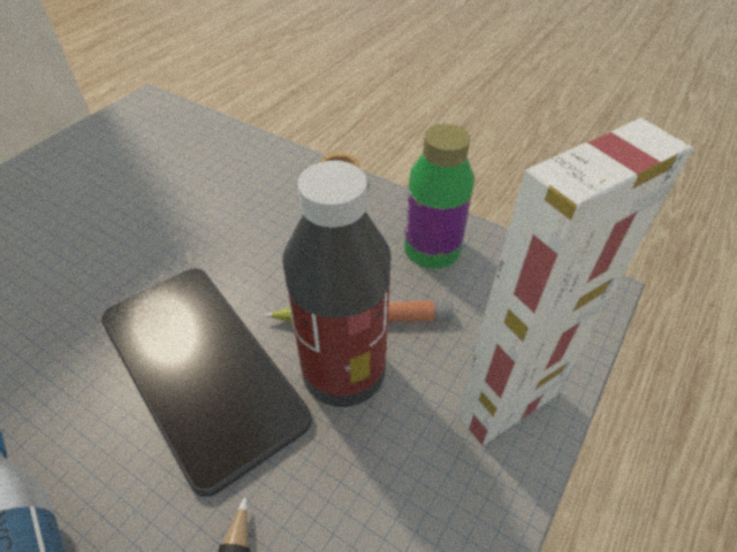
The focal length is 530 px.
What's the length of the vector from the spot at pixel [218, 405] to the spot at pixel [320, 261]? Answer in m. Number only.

0.14

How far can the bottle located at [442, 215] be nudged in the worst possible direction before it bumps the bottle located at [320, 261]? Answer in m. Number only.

0.08

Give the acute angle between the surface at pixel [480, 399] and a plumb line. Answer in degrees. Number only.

0

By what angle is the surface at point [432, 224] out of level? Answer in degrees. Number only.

90

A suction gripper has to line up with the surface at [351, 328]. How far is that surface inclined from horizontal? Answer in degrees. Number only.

90

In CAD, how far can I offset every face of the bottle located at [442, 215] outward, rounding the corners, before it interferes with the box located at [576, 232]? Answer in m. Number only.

0.10

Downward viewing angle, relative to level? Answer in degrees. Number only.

49

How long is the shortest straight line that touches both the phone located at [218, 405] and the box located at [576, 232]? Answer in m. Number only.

0.09

